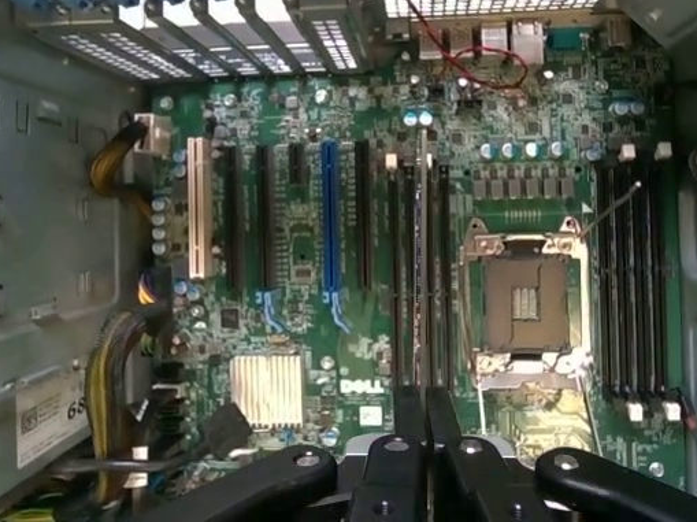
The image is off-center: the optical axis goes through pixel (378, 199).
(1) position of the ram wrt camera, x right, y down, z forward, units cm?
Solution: (2.5, 3.8, 32.8)
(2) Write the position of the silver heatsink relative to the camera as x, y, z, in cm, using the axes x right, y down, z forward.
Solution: (-6.8, 11.6, 32.8)
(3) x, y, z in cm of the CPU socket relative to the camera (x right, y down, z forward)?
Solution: (8.9, 6.3, 32.4)
